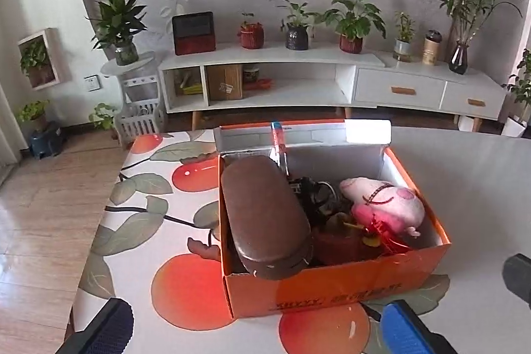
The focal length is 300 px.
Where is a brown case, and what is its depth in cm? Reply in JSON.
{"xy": [266, 218], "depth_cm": 24.2}
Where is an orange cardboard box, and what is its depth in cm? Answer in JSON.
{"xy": [320, 152], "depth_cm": 36.3}
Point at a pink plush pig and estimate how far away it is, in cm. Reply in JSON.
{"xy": [383, 205], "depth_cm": 28.3}
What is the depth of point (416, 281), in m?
0.293
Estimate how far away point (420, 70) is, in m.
1.152
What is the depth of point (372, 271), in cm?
25.6
